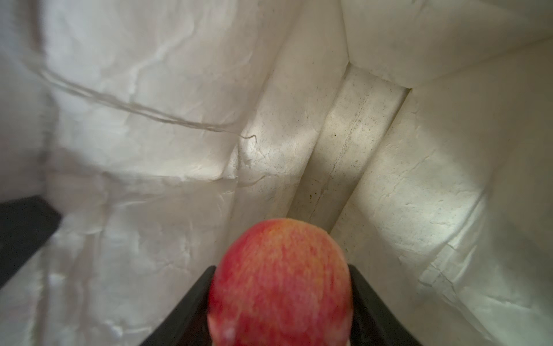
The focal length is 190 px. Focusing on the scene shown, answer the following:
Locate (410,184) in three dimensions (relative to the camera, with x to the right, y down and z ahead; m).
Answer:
(0.128, 0.016, 0.189)

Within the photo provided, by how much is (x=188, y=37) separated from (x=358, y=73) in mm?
218

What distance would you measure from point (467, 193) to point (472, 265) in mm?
51

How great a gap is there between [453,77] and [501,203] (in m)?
0.105

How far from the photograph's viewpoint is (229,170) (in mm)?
163

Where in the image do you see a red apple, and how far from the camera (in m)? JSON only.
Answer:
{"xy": [281, 285], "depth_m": 0.068}

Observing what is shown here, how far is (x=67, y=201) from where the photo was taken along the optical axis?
3.29 inches

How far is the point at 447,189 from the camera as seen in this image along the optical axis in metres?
0.166

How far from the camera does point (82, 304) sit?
0.088m

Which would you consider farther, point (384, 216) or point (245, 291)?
point (384, 216)

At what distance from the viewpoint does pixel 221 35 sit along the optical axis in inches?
2.88

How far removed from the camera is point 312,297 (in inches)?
2.65

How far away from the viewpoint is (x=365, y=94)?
23.0 centimetres

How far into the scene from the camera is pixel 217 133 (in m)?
0.113

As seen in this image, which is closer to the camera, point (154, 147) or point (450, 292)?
point (154, 147)

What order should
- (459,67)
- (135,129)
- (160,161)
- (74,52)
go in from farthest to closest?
(459,67)
(160,161)
(135,129)
(74,52)

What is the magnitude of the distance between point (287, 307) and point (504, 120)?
192 millimetres

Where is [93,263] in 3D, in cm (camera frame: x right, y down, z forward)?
(-8.9, 4.3, 9.2)

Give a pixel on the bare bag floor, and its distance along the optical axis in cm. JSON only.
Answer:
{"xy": [344, 156], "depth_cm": 25.0}
